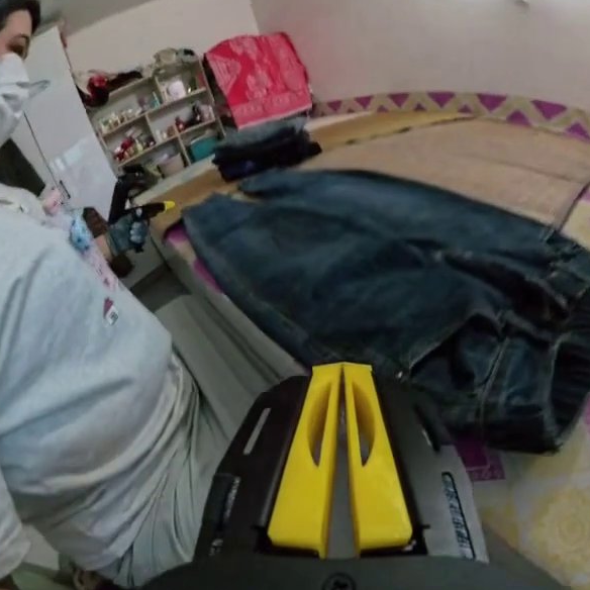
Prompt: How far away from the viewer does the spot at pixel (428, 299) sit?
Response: 32.8 centimeters

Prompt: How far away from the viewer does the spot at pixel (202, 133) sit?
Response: 323.7 centimeters

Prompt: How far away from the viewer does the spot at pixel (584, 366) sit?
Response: 18.6 centimeters

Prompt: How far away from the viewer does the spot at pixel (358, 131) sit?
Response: 156.8 centimeters

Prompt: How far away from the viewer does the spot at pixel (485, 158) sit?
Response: 79.9 centimeters

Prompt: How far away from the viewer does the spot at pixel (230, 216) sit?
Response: 82.6 centimeters

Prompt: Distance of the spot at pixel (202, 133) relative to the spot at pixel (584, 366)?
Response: 394.5 centimeters

